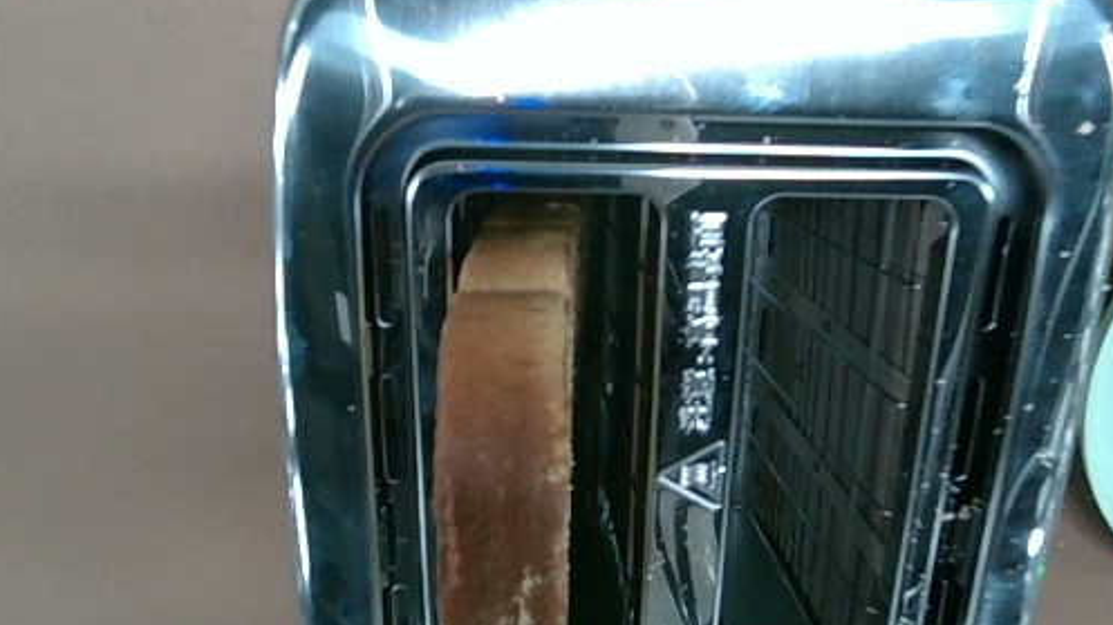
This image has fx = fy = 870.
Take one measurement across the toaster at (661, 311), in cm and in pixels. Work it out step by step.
True size ~ 14.9 cm
Opposite edges: (278, 245), (1083, 384)
Apparent size = sqrt((1083 - 278)**2 + (384 - 245)**2) = 817 px
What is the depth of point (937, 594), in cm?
17.5
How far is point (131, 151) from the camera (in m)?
0.31
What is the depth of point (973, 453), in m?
0.17
